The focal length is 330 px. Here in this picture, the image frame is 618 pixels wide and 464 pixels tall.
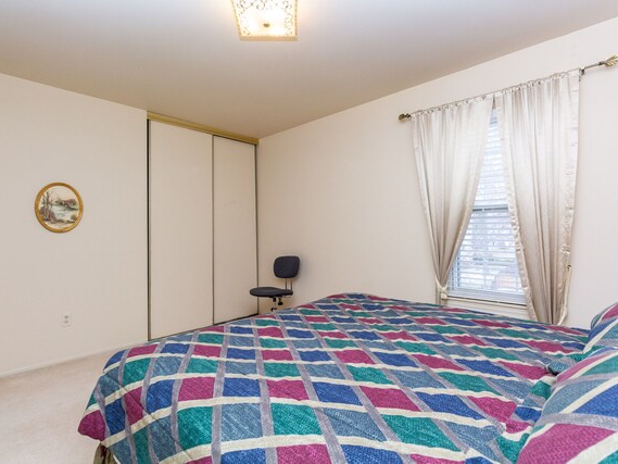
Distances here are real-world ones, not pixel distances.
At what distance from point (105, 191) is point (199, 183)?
3.73 feet

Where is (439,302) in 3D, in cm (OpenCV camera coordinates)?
(125, 68, 318)

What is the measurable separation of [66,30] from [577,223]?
13.2 ft

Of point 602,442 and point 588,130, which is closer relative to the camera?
point 602,442

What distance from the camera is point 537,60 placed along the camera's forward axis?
268 cm

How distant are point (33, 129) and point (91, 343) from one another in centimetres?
223

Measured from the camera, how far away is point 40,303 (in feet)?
10.2

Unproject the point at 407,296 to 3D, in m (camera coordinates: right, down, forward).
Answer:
(1.02, 0.67, 3.43)

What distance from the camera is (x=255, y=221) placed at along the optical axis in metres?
5.10

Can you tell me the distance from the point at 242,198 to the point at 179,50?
249 centimetres

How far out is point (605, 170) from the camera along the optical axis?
2.41m

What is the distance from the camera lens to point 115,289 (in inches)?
142

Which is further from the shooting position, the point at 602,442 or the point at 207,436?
the point at 207,436

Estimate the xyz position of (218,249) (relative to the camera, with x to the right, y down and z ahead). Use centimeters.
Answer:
(-128, 25, 459)

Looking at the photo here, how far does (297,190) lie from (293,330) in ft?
9.46

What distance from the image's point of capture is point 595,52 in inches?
96.1

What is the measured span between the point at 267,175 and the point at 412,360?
3.93 m

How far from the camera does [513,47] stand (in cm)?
271

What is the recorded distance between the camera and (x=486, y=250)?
3.00 m

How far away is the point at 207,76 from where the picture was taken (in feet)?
10.0

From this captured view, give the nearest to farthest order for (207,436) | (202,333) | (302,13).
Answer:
(207,436), (202,333), (302,13)

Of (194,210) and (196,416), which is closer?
(196,416)

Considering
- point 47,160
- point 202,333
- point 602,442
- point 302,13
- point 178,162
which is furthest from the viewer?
point 178,162
